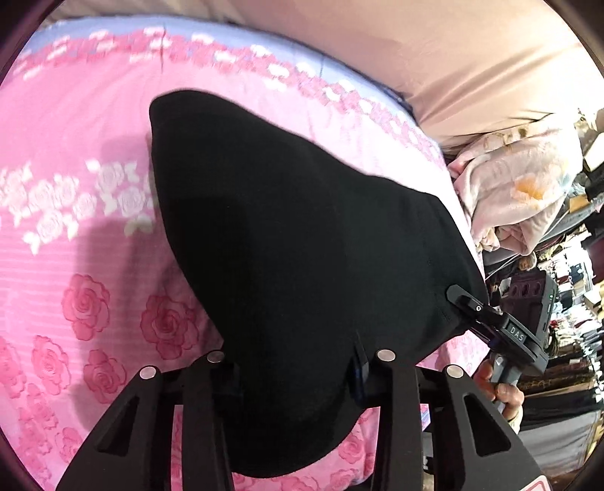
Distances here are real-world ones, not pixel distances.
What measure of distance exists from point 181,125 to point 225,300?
0.129 meters

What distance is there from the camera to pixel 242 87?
0.744 feet

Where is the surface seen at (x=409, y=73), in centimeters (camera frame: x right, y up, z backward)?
(23.7, 40.4, -36.6)

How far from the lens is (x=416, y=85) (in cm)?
41.1

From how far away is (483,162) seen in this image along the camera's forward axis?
0.510 metres

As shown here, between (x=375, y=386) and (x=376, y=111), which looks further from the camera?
(x=376, y=111)

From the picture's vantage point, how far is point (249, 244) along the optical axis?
0.123 meters

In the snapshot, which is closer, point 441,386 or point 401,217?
point 441,386

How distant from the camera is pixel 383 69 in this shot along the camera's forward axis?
0.373m

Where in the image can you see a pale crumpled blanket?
(520, 188)

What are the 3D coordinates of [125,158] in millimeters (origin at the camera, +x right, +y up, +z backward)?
(-135, 72, -129)

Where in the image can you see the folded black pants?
(302, 241)

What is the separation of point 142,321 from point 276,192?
11.5 cm

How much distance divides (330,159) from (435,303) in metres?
0.176

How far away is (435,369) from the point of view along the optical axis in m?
0.249

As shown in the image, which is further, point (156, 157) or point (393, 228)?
point (393, 228)

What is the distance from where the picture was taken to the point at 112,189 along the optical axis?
11.9 cm

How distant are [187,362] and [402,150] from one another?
0.492m

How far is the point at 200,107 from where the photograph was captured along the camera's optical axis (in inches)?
5.75

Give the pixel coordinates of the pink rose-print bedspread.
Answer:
(76,264)
